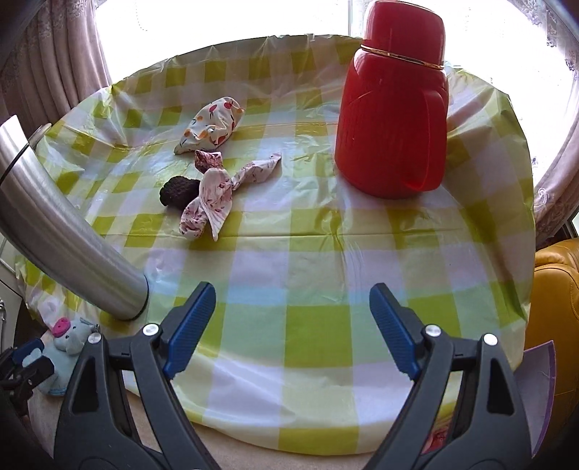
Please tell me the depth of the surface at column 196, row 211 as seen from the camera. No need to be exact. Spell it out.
twenty-three centimetres
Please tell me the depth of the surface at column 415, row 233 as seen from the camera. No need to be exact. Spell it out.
twenty-two centimetres
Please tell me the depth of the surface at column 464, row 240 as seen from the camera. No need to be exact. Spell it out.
twenty-one centimetres
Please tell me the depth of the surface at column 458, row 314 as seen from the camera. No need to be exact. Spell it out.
sixteen centimetres
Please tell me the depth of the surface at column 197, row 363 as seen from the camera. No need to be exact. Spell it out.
fifteen centimetres
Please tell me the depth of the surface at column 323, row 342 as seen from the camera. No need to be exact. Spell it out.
sixteen centimetres
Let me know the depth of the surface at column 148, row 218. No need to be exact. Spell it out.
twenty-six centimetres
